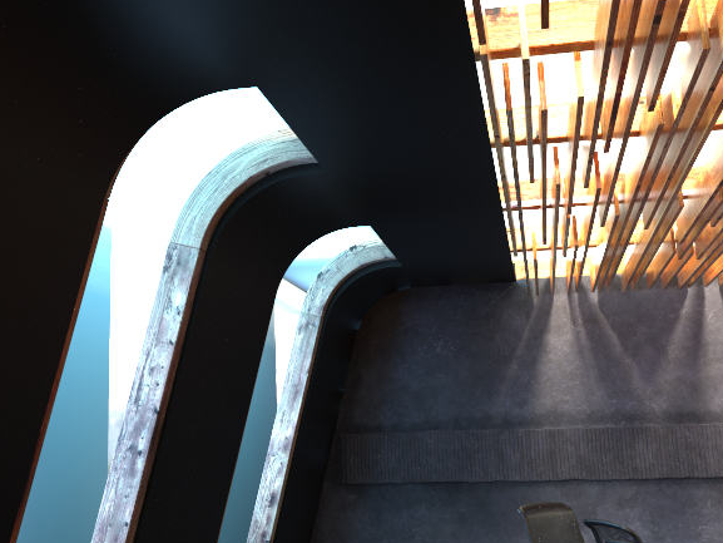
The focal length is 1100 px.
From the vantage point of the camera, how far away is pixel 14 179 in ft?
12.0

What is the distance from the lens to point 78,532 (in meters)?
6.92

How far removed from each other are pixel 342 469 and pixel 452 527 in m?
1.11

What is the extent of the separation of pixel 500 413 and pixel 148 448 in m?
5.21

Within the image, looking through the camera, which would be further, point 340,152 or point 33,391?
point 340,152

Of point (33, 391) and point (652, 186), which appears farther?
point (652, 186)

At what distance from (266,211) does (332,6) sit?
8.91ft

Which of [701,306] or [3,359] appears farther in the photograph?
[701,306]

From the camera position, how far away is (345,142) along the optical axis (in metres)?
5.24

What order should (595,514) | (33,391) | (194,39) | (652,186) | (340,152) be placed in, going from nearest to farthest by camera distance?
(194,39), (33,391), (340,152), (652,186), (595,514)

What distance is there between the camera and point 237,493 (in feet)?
34.7

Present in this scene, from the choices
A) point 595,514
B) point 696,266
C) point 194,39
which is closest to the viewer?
point 194,39

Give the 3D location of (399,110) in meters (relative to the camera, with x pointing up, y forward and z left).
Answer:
(0.70, 4.77, -0.16)

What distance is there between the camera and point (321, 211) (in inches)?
265

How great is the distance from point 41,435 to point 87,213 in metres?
0.90

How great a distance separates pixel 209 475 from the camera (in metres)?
6.70

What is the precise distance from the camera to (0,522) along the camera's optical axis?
4130 mm

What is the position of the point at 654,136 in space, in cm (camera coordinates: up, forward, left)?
(60, 489, -129)

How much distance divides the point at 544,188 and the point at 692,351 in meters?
4.79

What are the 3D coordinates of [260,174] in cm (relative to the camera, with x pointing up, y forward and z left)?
(51, 579, 54)

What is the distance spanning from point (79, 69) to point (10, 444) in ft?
4.66

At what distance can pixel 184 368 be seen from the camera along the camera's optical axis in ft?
19.1

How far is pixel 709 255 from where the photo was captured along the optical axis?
8265 millimetres
